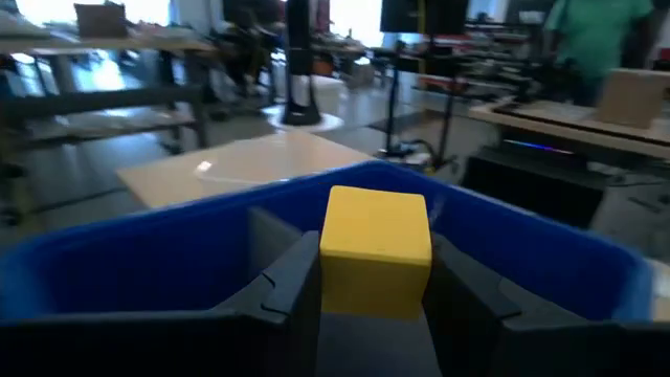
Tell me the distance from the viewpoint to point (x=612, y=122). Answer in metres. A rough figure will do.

Roughly 1.83 metres from the viewpoint.

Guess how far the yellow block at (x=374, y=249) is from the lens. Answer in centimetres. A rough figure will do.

About 10 centimetres.

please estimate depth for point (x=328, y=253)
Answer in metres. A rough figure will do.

Depth: 0.09 metres.

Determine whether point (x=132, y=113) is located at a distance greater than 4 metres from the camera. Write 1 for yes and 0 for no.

0

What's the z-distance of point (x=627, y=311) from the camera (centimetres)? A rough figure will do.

Depth: 32 centimetres.

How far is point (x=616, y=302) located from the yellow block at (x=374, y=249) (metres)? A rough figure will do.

roughly 0.42 metres

